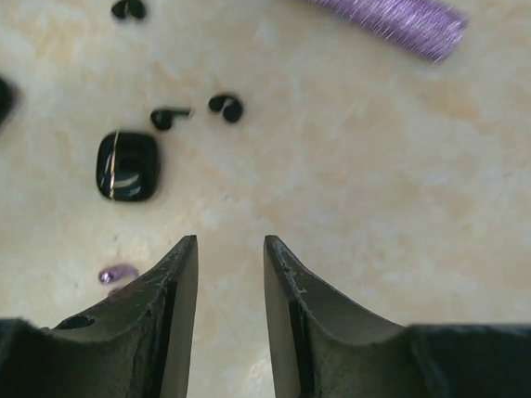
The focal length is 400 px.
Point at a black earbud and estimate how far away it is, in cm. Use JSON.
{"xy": [226, 104], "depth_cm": 30.7}
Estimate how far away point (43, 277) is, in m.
0.298
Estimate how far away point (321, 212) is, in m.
0.304
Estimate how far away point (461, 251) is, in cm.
30.1
